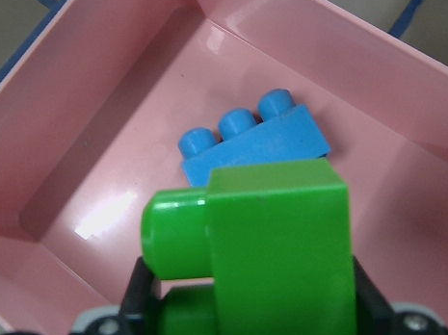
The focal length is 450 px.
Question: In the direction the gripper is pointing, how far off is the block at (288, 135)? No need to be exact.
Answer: approximately 0.15 m

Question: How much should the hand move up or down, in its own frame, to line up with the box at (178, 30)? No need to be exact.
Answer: 0.11 m up

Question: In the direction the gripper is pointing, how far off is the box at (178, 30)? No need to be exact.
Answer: approximately 0.22 m

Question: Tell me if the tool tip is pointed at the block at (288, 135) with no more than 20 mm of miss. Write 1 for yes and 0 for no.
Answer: 0

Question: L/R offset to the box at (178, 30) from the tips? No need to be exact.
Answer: 0.04 m to the left

